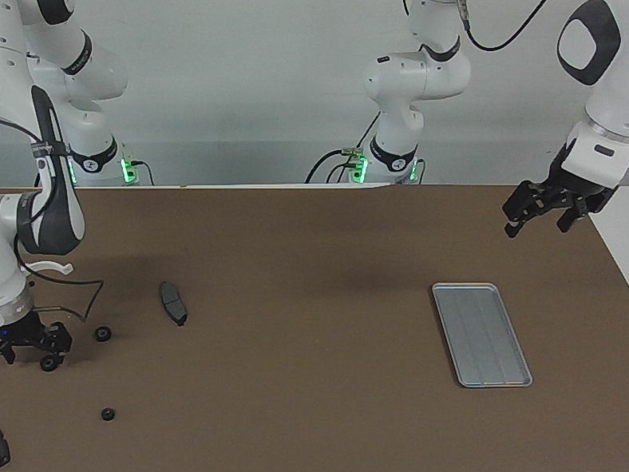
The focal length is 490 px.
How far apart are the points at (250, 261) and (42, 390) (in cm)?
50.1
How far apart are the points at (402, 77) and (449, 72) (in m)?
0.104
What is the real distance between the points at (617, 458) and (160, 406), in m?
0.820
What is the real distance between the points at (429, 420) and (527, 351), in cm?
27.0
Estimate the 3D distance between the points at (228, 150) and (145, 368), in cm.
121.6
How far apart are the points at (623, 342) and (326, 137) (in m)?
1.232
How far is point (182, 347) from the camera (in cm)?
97.8
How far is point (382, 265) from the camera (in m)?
1.109
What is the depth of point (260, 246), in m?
1.137
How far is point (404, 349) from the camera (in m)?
0.986
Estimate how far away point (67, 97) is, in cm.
113.0
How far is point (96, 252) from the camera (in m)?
1.116
